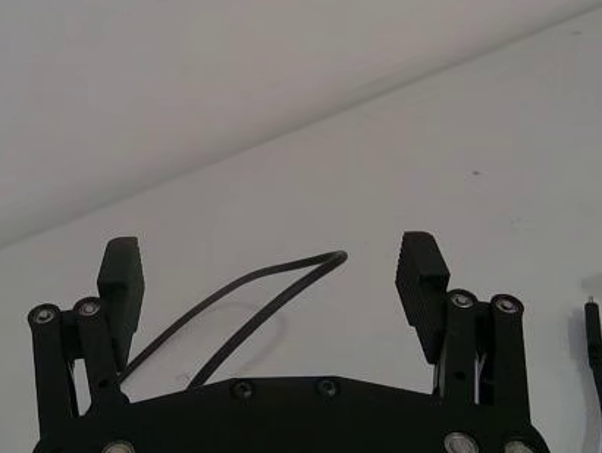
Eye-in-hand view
[INFO] the surface at 504,84–the surface at 194,339 distance: 39.9 centimeters
[INFO] Distance (the surface at 527,290, the surface at 119,52): 36.7 centimeters
[INFO] distant one of the surface at 504,84, the surface at 527,290: the surface at 504,84
[INFO] depth order the surface at 119,52 vs the surface at 212,143 - farther: the surface at 212,143
